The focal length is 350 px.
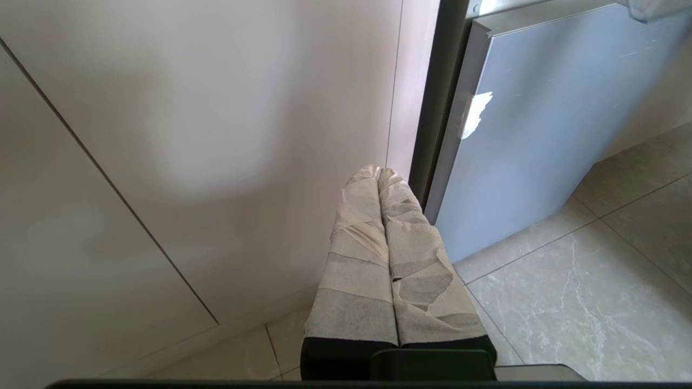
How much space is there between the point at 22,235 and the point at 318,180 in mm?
407

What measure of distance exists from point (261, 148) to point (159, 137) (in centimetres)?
13.8

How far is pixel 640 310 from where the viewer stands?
102.4cm

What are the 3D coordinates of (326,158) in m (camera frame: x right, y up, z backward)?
(-0.034, 0.071, -0.605)

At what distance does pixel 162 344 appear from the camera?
747 mm

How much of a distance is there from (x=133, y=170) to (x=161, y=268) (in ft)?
0.70

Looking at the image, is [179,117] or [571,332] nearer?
[179,117]

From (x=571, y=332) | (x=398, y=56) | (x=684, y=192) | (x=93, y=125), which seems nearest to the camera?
(x=93, y=125)

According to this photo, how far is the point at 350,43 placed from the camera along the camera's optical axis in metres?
0.47

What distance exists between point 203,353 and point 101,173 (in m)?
0.68

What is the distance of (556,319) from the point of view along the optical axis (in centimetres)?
100.8

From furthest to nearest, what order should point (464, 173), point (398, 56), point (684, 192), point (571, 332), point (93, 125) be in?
point (684, 192) → point (571, 332) → point (464, 173) → point (398, 56) → point (93, 125)

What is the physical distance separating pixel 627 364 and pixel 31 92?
1.33m

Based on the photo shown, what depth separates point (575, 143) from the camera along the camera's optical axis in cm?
86.5

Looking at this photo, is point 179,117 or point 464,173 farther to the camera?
point 464,173

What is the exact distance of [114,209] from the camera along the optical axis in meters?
0.45

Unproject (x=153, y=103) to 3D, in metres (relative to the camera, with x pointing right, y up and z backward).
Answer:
(-0.213, 0.106, -0.386)

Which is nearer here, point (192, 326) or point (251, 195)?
point (251, 195)

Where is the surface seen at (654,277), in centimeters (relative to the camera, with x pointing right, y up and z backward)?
(97.1, -24.7, -109.1)

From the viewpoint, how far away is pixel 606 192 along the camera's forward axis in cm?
130.6

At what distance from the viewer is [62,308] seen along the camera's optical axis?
52.1 cm

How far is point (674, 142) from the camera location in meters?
1.51

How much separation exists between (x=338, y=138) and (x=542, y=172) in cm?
61.0
